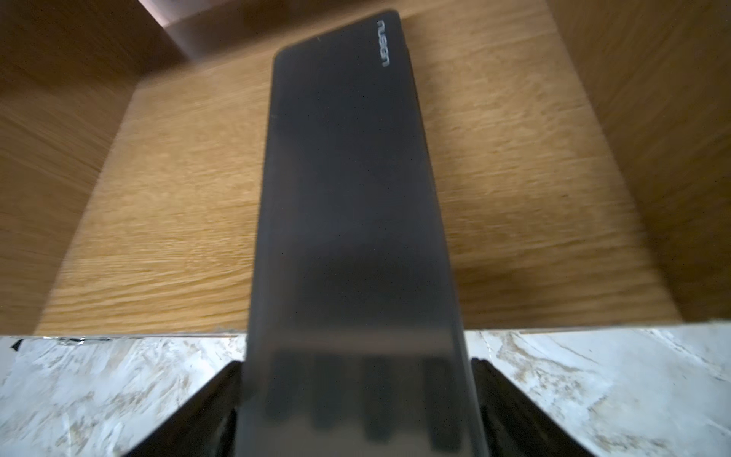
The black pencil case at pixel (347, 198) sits 6.1 cm from the gripper's fingertips.
